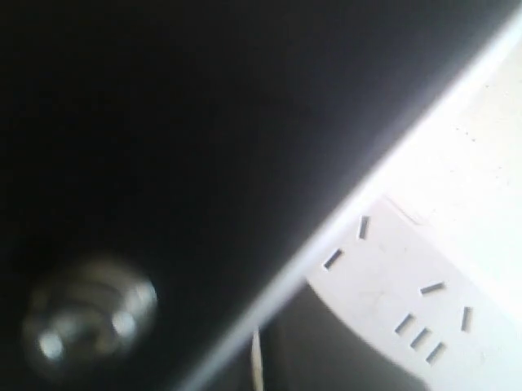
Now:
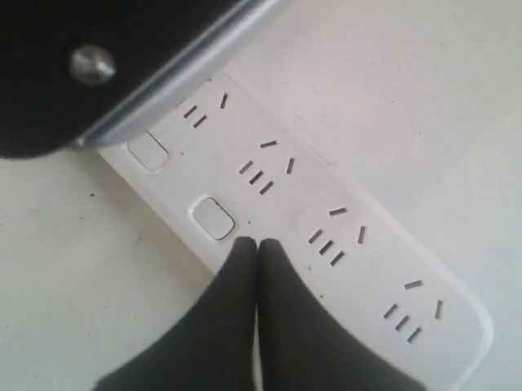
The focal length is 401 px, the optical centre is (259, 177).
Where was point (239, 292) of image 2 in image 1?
on the gripper
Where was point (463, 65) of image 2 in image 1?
out of view
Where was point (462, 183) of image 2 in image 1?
out of view
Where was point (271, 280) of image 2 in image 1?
on the gripper
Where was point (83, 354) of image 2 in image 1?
out of view
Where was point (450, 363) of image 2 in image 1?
out of view
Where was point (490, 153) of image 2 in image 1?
out of view
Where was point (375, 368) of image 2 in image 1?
on the gripper
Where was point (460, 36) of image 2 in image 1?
out of view
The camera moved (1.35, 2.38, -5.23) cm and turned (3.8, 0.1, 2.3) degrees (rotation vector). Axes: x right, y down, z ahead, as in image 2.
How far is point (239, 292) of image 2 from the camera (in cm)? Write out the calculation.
Same point in image 1: it moves with the camera, so can't triangulate
Depth ~ 9.5 cm
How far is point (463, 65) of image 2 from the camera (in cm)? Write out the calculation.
Same point in image 1: out of view, so can't triangulate
Depth ~ 21.3 cm
